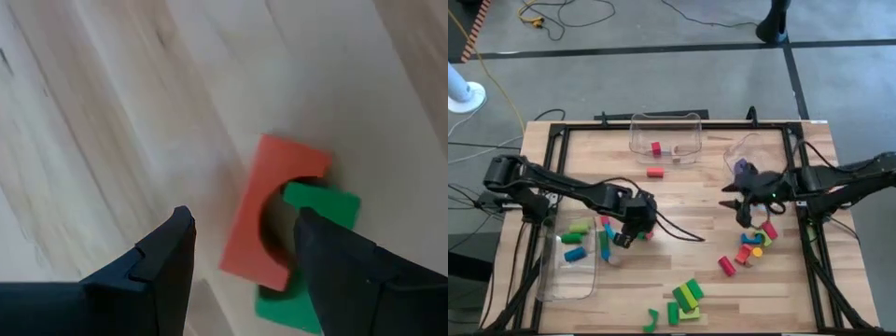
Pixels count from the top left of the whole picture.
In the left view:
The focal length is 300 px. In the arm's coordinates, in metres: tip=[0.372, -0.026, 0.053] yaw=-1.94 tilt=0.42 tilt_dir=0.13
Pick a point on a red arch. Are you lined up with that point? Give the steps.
Red arch: pixel (248, 218)
Where the gripper would land: (248, 217)
Gap right in the image ≈ 0.000 m
Gap up in the image ≈ -0.001 m
Image right, in the arm's axes = (cos(yaw), sin(yaw)) = (cos(-1.94), sin(-1.94)) = (-0.361, -0.933)
Image up, in the arm's axes = (-sin(yaw), cos(yaw)) = (0.933, -0.361)
Move = gap right · image right + gap up · image up = 0.000 · (-0.361, -0.933) + (-0.001) · (0.933, -0.361) = (-0.001, 0.000) m
Target = tip + move = (0.372, -0.026) + (-0.001, 0.000) = (0.371, -0.026) m
Length of the move = √((-0.001)² + 0.000²) = 0.001 m
Lined up (within 0.02 m)? 0.001 < 0.02, so yes
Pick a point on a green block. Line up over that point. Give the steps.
Green block: pixel (332, 203)
Where the gripper would land: (248, 217)
Gap right in the image ≈ 0.033 m
Gap up in the image ≈ 0.006 m
Image right, in the arm's axes = (cos(yaw), sin(yaw)) = (cos(-1.94), sin(-1.94)) = (-0.361, -0.933)
Image up, in the arm's axes = (-sin(yaw), cos(yaw)) = (0.933, -0.361)
Move = gap right · image right + gap up · image up = 0.033 · (-0.361, -0.933) + 0.006 · (0.933, -0.361) = (-0.006, -0.033) m
Target = tip + move = (0.372, -0.026) + (-0.006, -0.033) = (0.366, -0.059) m
Length of the move = √((-0.006)² + (-0.033)²) = 0.034 m
Lined up already (within 0.02 m)? 0.034 ≥ 0.02, so no
